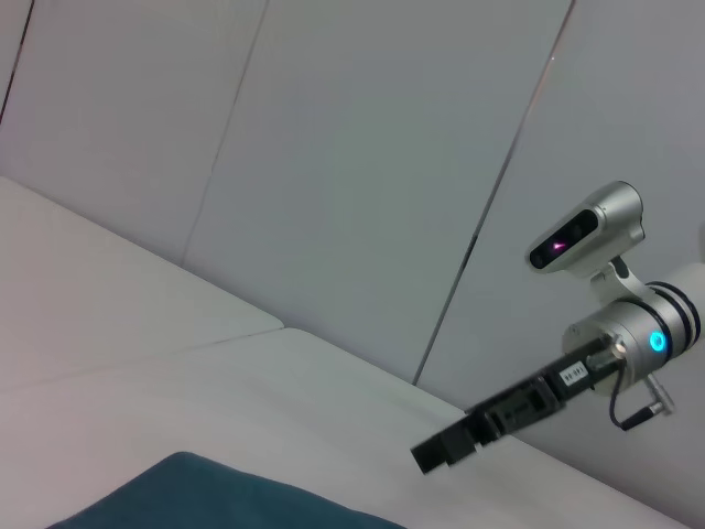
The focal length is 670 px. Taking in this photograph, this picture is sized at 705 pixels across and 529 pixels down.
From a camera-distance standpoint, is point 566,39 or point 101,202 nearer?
point 566,39

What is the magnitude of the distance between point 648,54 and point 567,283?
27.1cm

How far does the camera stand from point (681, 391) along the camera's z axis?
0.758 m

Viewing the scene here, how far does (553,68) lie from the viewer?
793 mm

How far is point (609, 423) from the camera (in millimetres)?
783

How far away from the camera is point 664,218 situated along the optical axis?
75.7 cm

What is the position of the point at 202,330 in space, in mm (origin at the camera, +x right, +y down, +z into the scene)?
(-160, 68, 754)

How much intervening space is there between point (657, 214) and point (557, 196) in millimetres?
108

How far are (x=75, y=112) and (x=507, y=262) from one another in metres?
0.684

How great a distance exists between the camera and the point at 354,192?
88.3 cm

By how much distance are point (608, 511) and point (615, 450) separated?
11.1 cm

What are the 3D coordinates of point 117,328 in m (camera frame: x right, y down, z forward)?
(-0.225, 0.059, 0.666)

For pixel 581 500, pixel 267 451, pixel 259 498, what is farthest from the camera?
pixel 581 500

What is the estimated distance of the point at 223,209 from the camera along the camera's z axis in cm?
95.4

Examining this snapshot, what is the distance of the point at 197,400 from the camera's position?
0.579 m

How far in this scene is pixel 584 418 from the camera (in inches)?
31.15

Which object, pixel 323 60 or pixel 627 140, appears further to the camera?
pixel 323 60

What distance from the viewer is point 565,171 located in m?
0.791

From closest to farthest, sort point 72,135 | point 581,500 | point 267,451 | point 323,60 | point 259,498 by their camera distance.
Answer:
point 259,498
point 267,451
point 581,500
point 323,60
point 72,135

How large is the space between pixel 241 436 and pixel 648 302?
331mm

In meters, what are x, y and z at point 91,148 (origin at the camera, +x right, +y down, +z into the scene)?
(-0.383, -0.184, 1.026)

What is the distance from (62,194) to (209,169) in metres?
0.261

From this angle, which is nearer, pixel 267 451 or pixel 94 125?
pixel 267 451
